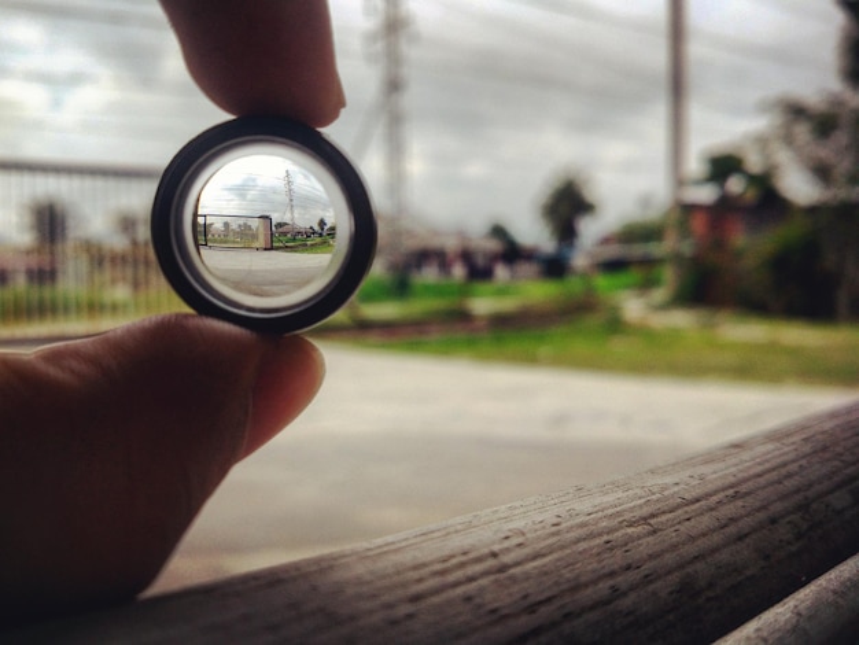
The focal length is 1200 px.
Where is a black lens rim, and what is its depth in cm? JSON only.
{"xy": [338, 172], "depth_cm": 12.1}
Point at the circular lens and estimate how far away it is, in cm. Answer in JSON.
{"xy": [262, 225], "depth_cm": 12.2}
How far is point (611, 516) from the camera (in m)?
0.12
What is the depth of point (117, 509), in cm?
10.4
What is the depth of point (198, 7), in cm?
11.8
